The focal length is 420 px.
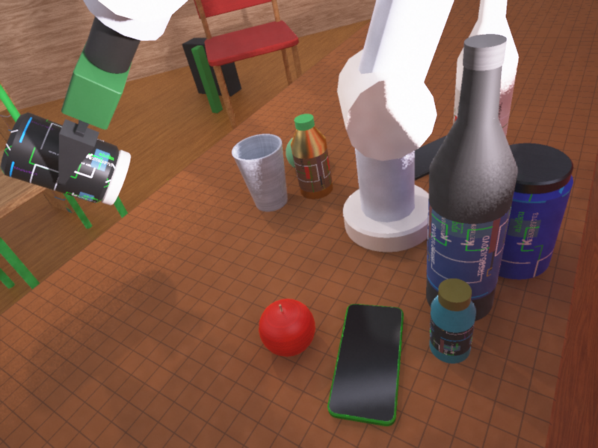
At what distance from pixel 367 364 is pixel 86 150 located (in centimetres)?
38.4

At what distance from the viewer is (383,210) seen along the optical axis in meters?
0.568

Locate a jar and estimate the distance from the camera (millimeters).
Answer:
[535, 209], 434 millimeters

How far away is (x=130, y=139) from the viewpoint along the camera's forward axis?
2542mm

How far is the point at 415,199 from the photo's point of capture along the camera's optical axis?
60.5 cm

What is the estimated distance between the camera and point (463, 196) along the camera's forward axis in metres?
0.368

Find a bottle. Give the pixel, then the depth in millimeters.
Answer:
[452, 322], 402 millimeters

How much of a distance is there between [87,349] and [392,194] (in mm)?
449

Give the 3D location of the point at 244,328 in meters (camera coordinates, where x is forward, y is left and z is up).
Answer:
(0.527, 0.069, -0.132)

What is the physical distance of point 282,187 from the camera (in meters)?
0.686

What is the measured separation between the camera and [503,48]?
30.8 centimetres

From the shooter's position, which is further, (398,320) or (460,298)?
(398,320)

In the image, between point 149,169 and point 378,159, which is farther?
point 149,169

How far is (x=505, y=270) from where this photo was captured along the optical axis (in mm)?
501

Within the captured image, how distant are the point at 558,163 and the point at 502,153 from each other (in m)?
0.127

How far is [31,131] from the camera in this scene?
49.7cm

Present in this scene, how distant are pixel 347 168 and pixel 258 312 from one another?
1.111 ft

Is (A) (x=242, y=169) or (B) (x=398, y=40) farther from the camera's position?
(A) (x=242, y=169)

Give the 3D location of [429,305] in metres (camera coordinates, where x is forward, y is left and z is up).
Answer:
(0.504, -0.157, -0.099)

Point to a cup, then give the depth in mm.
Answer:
[263, 170], 641 mm
